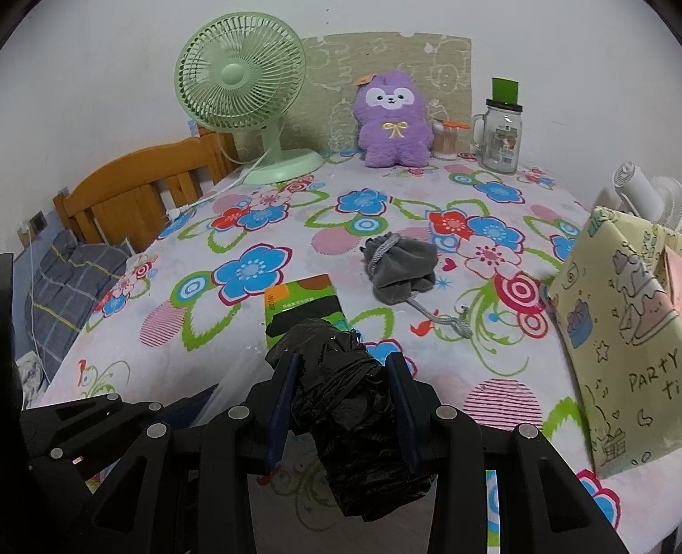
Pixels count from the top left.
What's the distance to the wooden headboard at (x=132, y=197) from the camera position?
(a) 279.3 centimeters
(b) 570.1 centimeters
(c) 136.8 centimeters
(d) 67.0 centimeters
d
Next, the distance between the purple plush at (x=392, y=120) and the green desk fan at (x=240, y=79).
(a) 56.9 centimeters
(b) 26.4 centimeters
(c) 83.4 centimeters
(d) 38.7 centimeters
b
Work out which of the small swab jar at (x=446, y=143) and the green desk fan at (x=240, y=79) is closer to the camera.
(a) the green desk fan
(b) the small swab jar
a
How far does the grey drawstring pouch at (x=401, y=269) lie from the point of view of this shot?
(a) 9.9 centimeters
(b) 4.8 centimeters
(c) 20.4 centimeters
c
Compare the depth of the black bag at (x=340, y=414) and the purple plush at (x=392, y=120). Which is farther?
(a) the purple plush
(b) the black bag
a
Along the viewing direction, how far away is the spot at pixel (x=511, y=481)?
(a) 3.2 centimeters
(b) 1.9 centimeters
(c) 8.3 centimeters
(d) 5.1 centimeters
d
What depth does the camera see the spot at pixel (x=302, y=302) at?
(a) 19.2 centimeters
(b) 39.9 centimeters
a
